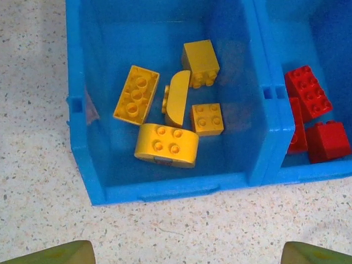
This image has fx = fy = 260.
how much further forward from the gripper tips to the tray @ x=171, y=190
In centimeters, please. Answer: Around 12.7 cm to go.
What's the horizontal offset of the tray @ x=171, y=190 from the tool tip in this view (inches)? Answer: Close to 0.6 in to the left.
